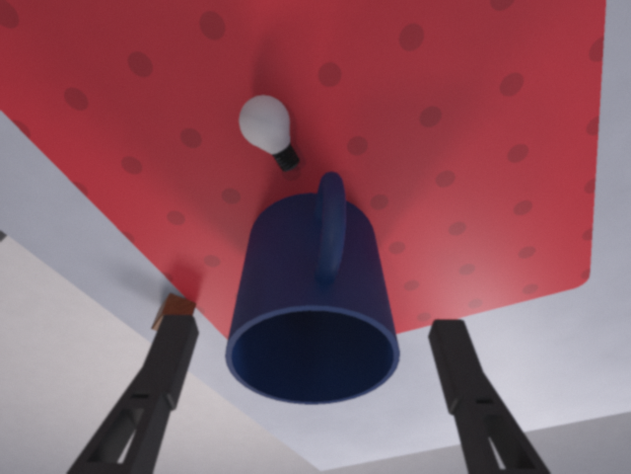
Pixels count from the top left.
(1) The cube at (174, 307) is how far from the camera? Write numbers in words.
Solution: Twenty-seven centimetres
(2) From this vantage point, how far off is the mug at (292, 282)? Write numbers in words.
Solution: Sixteen centimetres
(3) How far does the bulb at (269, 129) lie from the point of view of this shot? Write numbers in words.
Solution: Seventeen centimetres
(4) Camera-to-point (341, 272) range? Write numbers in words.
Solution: Seventeen centimetres
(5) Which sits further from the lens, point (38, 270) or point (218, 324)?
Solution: Point (38, 270)
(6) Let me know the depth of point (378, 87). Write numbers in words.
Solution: Eighteen centimetres
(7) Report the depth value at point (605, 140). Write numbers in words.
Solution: Twenty centimetres
